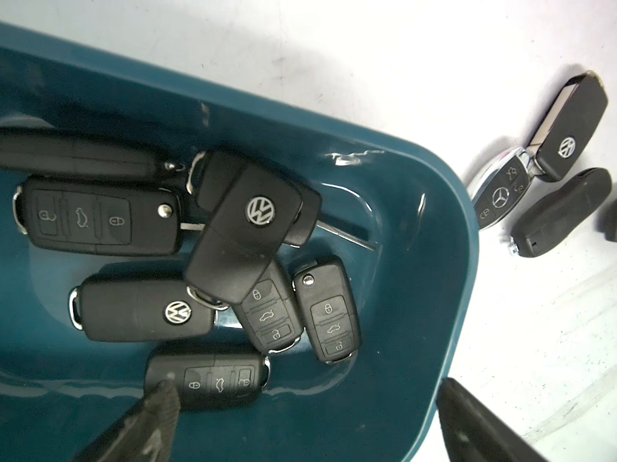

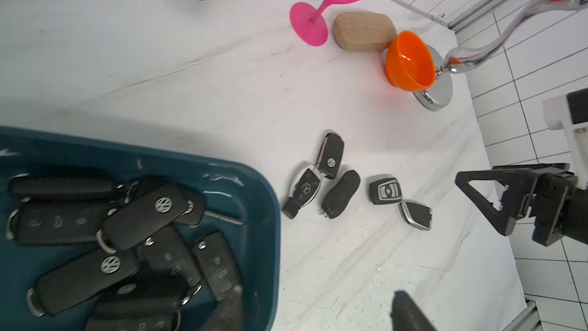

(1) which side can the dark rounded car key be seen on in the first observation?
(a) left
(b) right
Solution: (a) left
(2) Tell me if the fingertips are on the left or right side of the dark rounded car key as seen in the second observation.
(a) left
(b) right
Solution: (b) right
